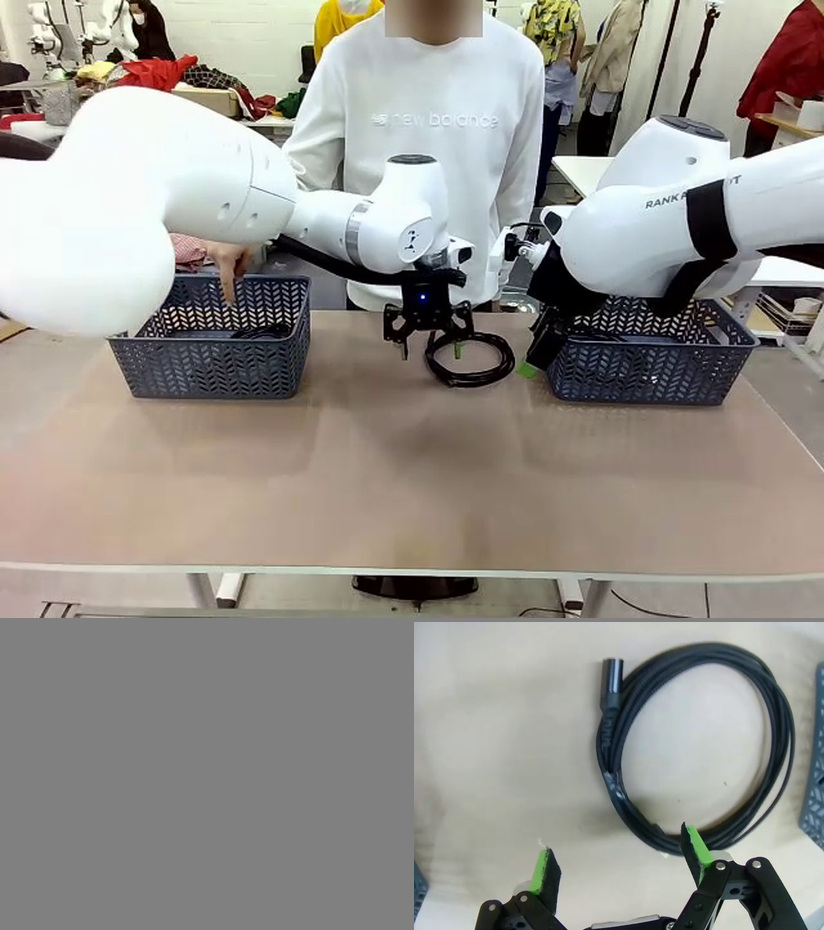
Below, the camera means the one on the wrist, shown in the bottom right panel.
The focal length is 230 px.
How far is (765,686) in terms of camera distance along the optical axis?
15.2cm

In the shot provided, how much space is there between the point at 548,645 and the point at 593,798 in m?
0.114

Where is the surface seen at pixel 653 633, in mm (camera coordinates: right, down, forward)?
(23, -99, 134)

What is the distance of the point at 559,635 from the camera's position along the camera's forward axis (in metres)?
0.128

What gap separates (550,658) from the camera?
0.437ft

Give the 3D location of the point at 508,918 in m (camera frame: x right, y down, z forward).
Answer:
(-0.049, 0.061, 0.082)

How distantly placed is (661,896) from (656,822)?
0.099 meters

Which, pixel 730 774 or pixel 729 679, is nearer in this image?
pixel 729 679

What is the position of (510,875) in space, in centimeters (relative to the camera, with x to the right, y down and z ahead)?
(-10.2, 9.0, 19.0)

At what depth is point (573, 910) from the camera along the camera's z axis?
21.6 cm

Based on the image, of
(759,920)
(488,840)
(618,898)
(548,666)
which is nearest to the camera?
(759,920)

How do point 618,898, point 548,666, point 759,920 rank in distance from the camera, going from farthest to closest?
point 618,898
point 548,666
point 759,920

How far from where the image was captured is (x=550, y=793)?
166 mm

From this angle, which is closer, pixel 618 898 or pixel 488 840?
pixel 488 840

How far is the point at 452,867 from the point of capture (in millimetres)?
181

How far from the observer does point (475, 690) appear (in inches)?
5.19

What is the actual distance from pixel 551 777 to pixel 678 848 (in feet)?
0.380

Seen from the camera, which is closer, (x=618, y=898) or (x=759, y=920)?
(x=759, y=920)

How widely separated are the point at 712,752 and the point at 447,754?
208 millimetres

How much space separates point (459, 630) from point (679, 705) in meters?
0.172

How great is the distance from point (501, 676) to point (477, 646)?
0.105 feet

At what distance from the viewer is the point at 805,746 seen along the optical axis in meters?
0.182

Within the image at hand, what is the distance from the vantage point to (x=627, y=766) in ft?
0.546
